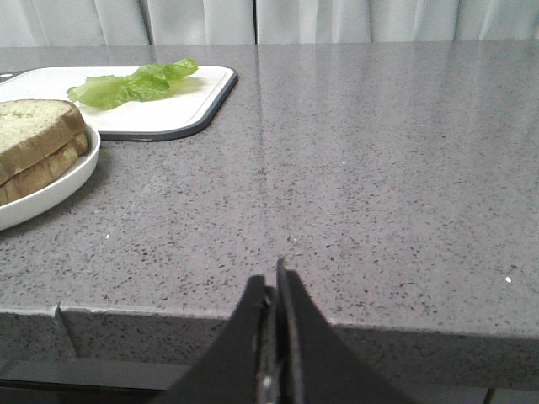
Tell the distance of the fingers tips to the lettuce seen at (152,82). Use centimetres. roughly 40.5 centimetres
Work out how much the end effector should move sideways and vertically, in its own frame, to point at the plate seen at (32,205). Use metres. 0.154 metres to the left, 0.031 metres down
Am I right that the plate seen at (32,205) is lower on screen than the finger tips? no
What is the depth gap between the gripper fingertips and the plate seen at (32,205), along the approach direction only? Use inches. roughly 5.8 inches
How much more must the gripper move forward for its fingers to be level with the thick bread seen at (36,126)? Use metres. roughly 0.207 metres
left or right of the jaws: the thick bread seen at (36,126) left
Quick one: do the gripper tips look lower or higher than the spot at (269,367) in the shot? higher
